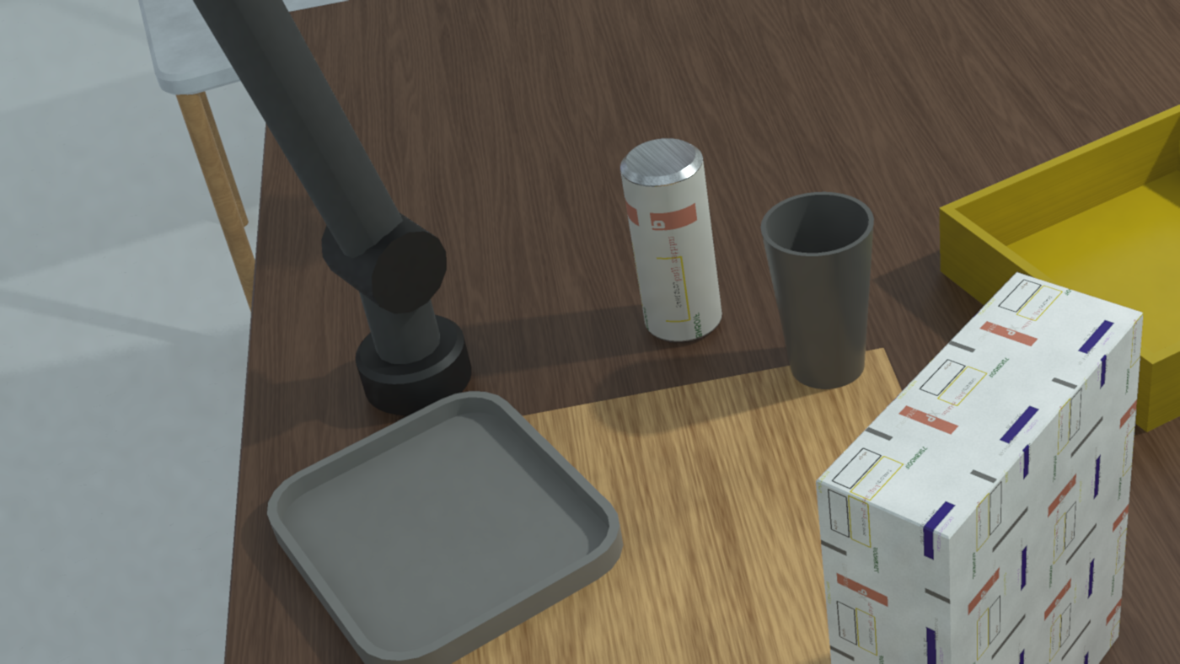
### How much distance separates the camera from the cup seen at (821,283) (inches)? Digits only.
38.4

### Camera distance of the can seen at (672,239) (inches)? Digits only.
41.0

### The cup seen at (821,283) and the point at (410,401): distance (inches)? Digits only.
11.1

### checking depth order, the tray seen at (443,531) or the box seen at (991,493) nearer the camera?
box

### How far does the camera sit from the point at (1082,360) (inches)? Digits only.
27.5

